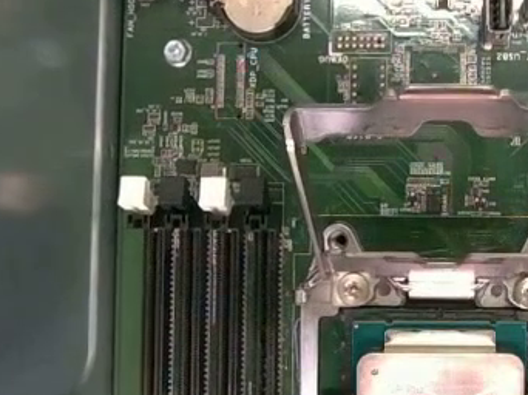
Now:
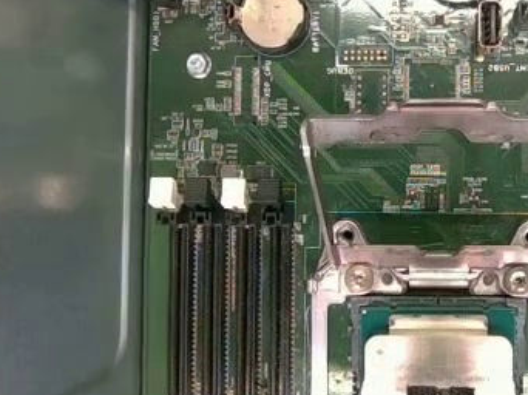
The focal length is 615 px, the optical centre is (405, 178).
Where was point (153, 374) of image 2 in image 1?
[125, 393]
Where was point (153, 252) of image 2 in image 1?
[126, 258]
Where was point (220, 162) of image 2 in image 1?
[200, 160]
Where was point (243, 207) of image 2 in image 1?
[224, 209]
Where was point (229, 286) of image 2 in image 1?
[209, 296]
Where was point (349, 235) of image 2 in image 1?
[342, 240]
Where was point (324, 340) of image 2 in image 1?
[315, 357]
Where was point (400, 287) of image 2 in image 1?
[399, 299]
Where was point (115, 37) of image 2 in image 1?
[83, 21]
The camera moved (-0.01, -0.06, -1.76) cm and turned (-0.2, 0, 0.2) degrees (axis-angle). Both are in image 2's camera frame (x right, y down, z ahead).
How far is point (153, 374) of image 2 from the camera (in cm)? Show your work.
Same point in image 1: (125, 393)
Lens distortion: small
Corrected for the turn = (125, 393) rotated by (0.2, 0, -0.2) degrees = (126, 392)
Shift in x = 126 − 153 = -27 px
Pixels from centre = 126 − 405 = -279 px
Depth = (focal length × move right − pixels from centre × move ahead) ÷ shift = (615 × (-0.01) − (-279) × (-1.76)) ÷ (-27) = (-6.15 − 491.04) ÷ (-27) = -497.19 ÷ (-27) = 18.4 cm
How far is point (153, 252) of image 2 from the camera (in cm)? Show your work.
Same point in image 1: (126, 258)
Lens distortion: small
Corrected for the turn = (126, 258) rotated by (0.2, 0, -0.2) degrees = (126, 257)
Shift in x = 126 − 153 = -27 px
Pixels from centre = 126 − 405 = -279 px
Depth = (focal length × move right − pixels from centre × move ahead) ÷ shift = (615 × (-0.01) − (-279) × (-1.76)) ÷ (-27) = (-6.15 − 491.04) ÷ (-27) = -497.19 ÷ (-27) = 18.4 cm
